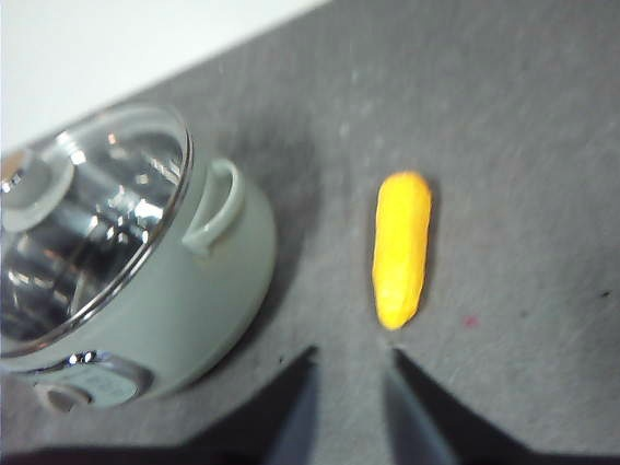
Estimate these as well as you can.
How far ahead, along the approach direction, is the corn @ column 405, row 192 from the gripper fingers? In cm, please. Round it. Answer in JSON. Answer: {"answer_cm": 27}
Could you tell me how far to the left or right the lid is from the fingers? In cm, please. Round it. Answer in JSON. Use signs: + is right. Answer: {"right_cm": -25}
Tell me whether the corn is left or right of the end effector. Answer in JSON. Answer: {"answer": "right"}
How far forward of the tool tip is the lid, along the tool axis? In cm, please. Round it. Answer in JSON. Answer: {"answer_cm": 34}
